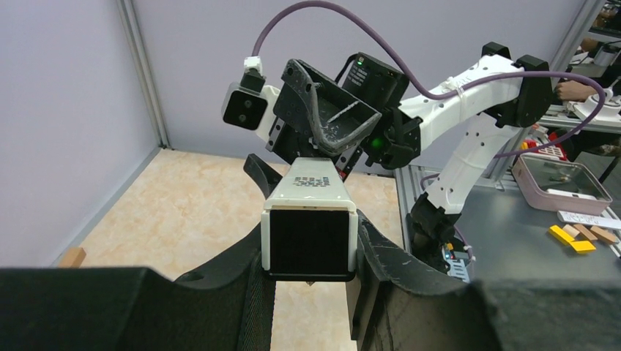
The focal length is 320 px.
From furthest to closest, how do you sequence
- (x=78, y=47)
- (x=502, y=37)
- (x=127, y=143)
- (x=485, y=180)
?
1. (x=485, y=180)
2. (x=127, y=143)
3. (x=502, y=37)
4. (x=78, y=47)

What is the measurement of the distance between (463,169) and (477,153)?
3.8 centimetres

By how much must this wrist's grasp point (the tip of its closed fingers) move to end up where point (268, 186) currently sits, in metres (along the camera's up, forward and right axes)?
(0.009, 0.158, -0.046)

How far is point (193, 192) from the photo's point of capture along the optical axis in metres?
0.819

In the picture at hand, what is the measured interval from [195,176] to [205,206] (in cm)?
12.7

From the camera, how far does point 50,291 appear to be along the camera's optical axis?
32mm

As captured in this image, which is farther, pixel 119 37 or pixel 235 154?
pixel 235 154

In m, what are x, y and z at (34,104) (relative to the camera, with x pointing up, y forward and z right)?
(0.128, 0.567, -0.511)

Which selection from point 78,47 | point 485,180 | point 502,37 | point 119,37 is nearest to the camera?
point 78,47

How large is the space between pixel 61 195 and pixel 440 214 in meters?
0.770

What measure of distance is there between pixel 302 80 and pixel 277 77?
593mm

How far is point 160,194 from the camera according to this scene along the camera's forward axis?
2.638 feet

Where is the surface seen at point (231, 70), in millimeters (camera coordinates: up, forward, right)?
(280, 840, -225)

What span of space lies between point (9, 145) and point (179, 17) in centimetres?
45.2

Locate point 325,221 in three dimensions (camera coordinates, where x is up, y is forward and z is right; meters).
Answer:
(-0.014, 0.096, 0.003)

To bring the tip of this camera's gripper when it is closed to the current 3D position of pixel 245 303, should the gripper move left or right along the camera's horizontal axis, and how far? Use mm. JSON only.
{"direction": "left", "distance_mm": 19}

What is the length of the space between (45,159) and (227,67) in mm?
450

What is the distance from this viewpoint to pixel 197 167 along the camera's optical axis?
0.898m

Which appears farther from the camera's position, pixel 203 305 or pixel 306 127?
pixel 306 127

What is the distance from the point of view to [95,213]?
0.743 metres

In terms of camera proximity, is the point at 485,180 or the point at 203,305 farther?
the point at 485,180

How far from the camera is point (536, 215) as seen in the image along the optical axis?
0.835m

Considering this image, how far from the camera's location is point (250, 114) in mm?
348

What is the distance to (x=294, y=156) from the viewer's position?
348mm

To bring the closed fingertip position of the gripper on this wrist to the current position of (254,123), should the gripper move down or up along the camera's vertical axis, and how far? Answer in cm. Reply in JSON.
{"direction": "up", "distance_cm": 7.8}

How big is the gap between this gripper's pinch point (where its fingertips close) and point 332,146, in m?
0.087

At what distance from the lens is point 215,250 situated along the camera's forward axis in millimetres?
686
